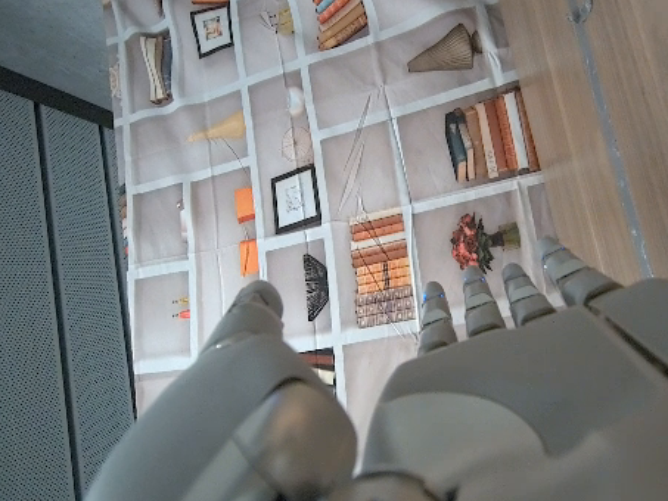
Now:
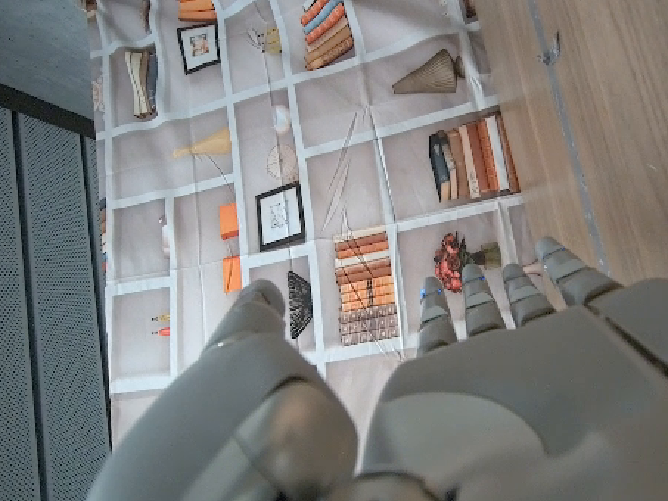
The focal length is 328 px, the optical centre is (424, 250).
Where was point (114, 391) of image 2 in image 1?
[137, 371]
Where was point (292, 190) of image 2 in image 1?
[307, 173]
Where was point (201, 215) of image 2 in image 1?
[217, 199]
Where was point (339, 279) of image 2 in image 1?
[355, 261]
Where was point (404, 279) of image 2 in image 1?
[420, 261]
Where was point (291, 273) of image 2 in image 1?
[307, 256]
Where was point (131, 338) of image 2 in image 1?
[153, 320]
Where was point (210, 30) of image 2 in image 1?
[222, 12]
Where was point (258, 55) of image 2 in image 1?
[271, 36]
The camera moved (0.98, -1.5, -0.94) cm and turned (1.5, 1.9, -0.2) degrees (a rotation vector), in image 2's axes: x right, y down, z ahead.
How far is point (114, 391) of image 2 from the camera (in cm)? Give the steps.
In image 1: (137, 371)
Lens distortion: small, but non-square pixels can throw off triangulation
Estimated depth: about 64.4 cm
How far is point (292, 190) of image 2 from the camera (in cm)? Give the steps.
In image 1: (307, 173)
Lens distortion: small
With the camera's turn undone = (307, 173) rotated by (-1.5, -1.9, 0.2) degrees = (296, 181)
Shift in y = 181 - 190 = -9 px, too small to triangulate
Estimated depth: about 63.7 cm
